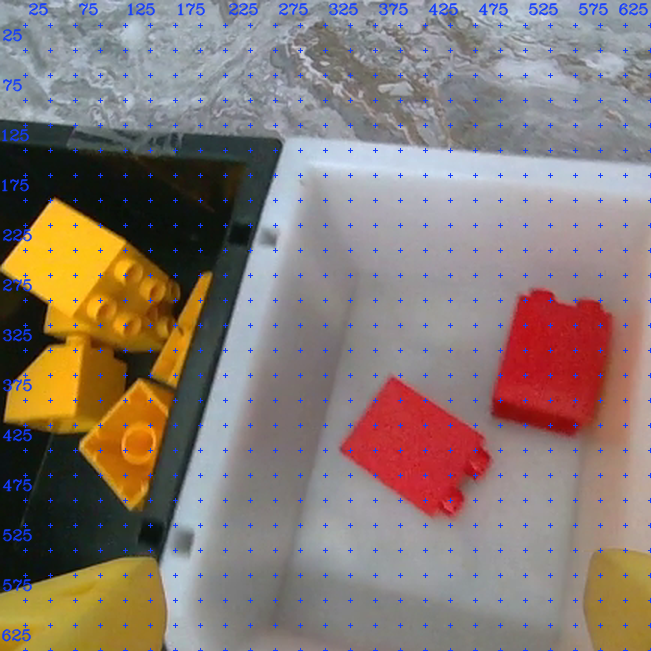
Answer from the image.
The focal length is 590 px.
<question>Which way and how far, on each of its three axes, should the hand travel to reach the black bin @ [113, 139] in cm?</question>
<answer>8.7 centimeters left, 5.6 centimeters up and 14.1 centimeters forward in the gripper frame.</answer>
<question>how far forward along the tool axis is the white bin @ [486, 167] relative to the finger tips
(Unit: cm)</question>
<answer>The white bin @ [486, 167] is 10.5 centimeters ahead.</answer>
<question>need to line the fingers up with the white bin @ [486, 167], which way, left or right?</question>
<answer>Right, judging by the image.</answer>
